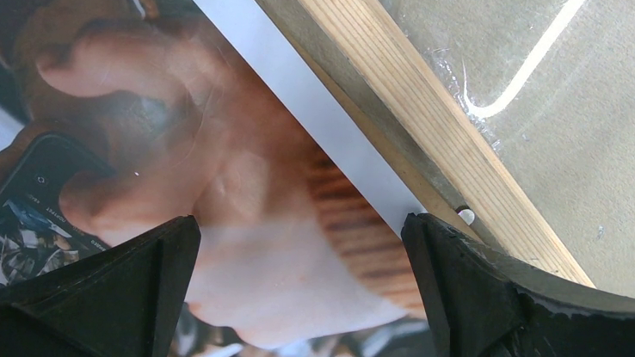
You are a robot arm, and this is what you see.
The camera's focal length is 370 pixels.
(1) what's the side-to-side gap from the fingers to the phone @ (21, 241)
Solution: left 126 millimetres
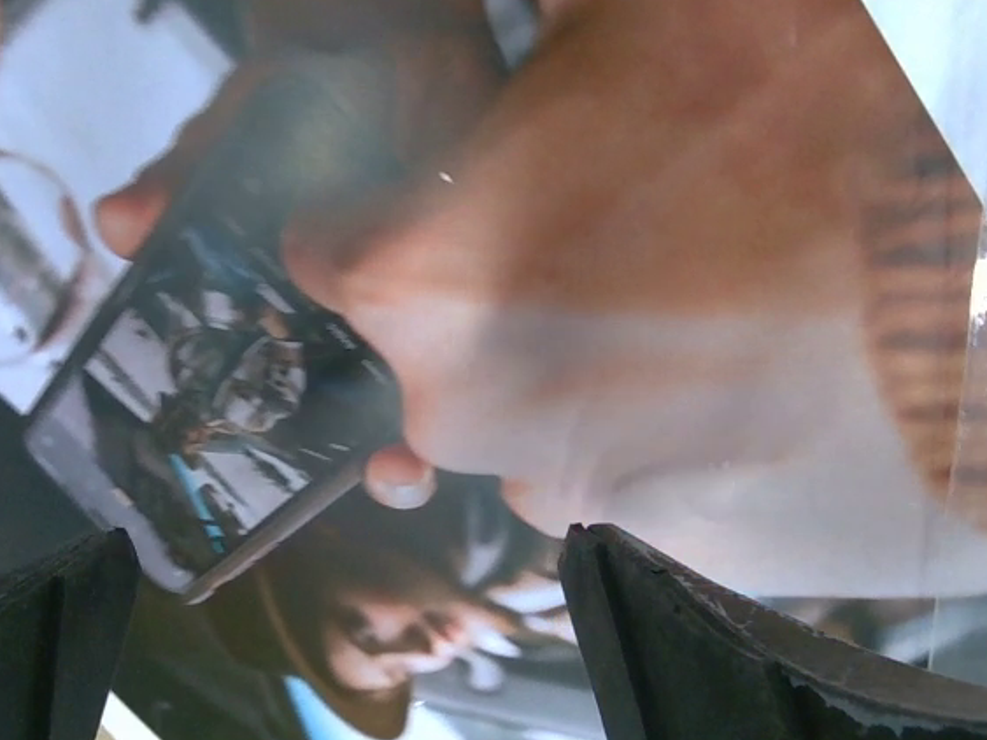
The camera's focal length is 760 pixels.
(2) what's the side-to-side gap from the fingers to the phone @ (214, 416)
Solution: left 36 millimetres
